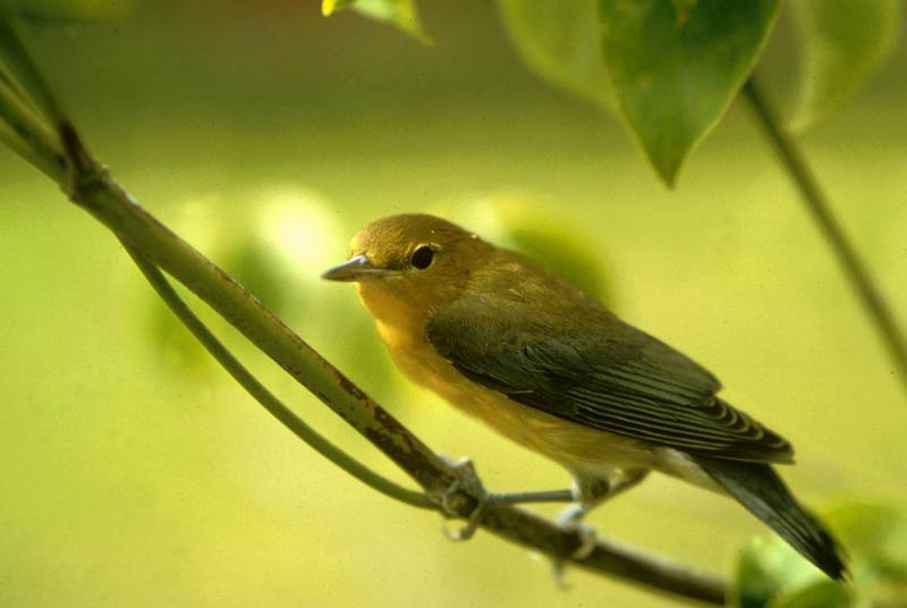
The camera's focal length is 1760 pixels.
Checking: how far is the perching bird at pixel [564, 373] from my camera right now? 0.359 m
